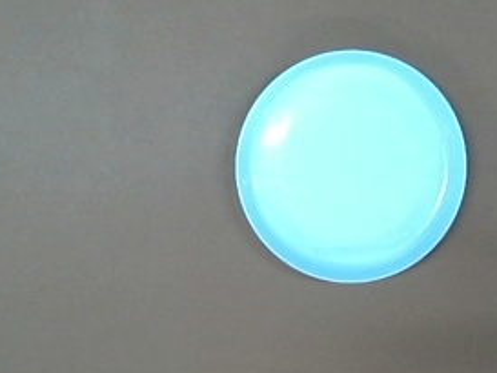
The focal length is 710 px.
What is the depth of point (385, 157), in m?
0.578
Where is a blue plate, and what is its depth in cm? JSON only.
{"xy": [352, 151], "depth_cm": 57.8}
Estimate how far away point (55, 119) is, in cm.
58.3
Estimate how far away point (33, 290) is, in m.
0.604
